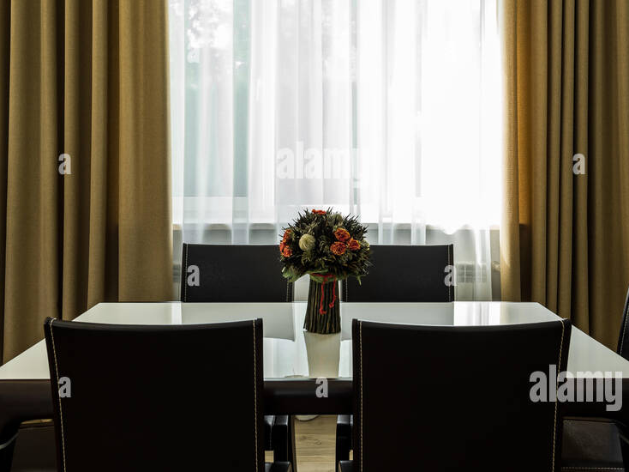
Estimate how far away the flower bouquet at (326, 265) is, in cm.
168.6
